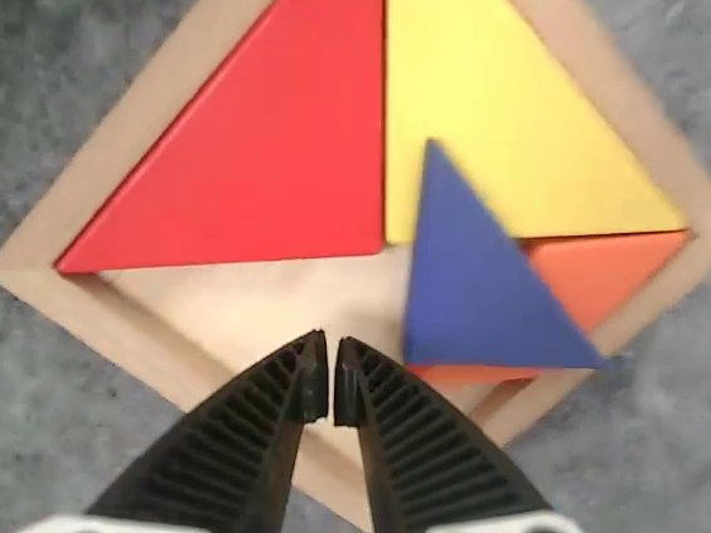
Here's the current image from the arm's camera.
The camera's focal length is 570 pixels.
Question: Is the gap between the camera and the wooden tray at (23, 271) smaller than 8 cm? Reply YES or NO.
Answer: NO

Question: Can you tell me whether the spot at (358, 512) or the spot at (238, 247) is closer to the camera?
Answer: spot at (238, 247)

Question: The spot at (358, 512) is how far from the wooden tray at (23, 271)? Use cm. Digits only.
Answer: 10.3

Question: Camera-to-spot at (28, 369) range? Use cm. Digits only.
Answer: 14.0

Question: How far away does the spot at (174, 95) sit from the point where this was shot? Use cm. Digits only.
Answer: 11.5

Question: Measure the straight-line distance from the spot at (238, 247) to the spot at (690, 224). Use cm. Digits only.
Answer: 10.4

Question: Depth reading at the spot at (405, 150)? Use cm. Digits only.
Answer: 12.0

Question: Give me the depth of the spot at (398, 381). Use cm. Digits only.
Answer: 11.3

